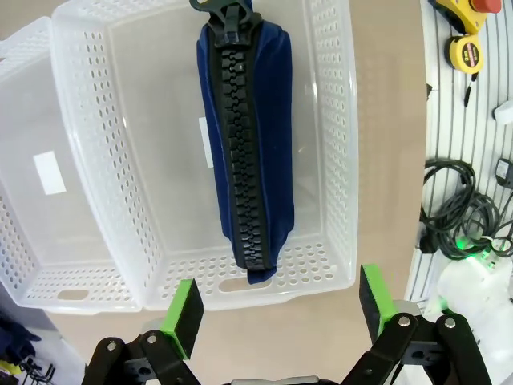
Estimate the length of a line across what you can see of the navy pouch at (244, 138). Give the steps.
Physical span ≈ 7.4 cm
Opposite edges: (210, 143), (291, 133)
Span in pixels = sqrt((291 - 210)^2 + (143 - 133)^2) = 82 px
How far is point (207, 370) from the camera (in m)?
0.45
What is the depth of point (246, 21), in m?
0.15
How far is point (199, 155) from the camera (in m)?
0.28
